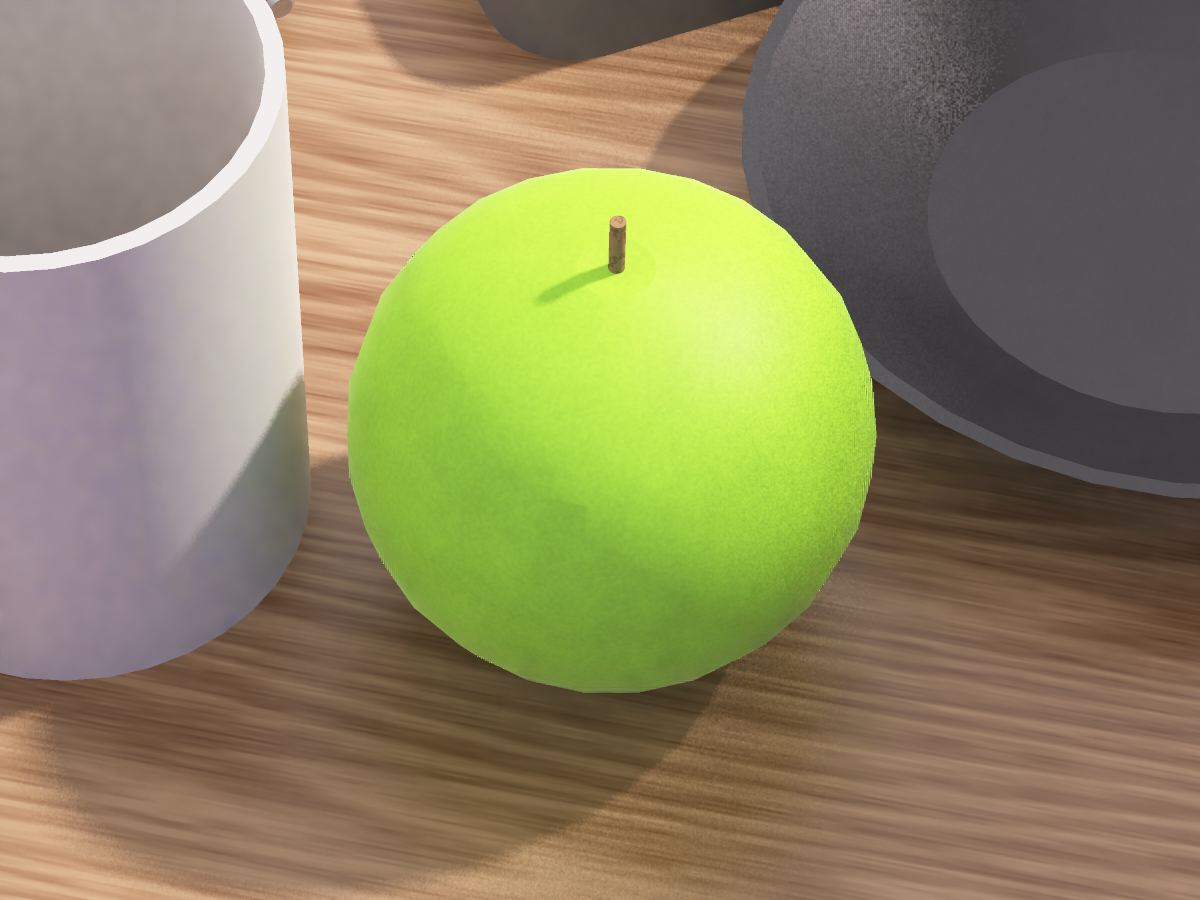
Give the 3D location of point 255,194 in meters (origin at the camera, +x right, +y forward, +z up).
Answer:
(-0.050, 0.568, 0.037)

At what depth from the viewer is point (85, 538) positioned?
0.597m

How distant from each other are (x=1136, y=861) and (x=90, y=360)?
180 mm

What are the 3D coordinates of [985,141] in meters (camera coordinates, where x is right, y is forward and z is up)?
(0.069, 0.698, 0.055)

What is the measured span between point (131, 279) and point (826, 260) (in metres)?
0.148

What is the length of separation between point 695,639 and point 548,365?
49 millimetres

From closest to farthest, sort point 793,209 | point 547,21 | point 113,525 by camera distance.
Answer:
point 113,525 → point 793,209 → point 547,21

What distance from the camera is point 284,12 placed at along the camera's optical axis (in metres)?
0.714

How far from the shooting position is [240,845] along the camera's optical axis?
1.989ft

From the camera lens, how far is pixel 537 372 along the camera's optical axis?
1.881ft

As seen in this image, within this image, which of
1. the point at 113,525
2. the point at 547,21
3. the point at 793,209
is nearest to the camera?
the point at 113,525

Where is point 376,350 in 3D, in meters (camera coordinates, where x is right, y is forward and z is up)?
(-0.034, 0.595, 0.015)

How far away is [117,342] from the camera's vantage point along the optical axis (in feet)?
1.854

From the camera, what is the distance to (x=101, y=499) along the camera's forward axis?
59.1 cm

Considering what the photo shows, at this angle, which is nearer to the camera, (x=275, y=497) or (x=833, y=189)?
(x=275, y=497)

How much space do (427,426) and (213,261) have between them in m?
0.041

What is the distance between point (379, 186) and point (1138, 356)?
0.138 meters

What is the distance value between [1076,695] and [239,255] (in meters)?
0.157

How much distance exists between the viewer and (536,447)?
57.2 centimetres

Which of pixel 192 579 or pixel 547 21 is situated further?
pixel 547 21

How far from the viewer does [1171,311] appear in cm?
67.4

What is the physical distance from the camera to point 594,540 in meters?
0.573
